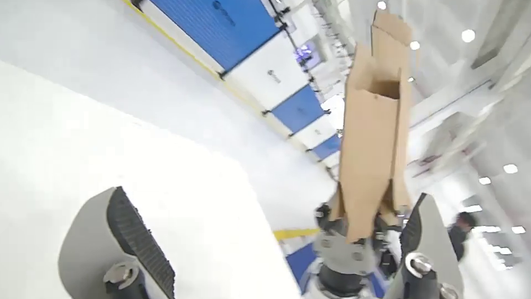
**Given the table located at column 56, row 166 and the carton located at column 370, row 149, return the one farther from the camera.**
The table, it's more distant.

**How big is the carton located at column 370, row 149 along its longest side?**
I'd guess 0.228 m.

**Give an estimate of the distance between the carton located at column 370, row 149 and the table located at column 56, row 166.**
Around 0.356 m.

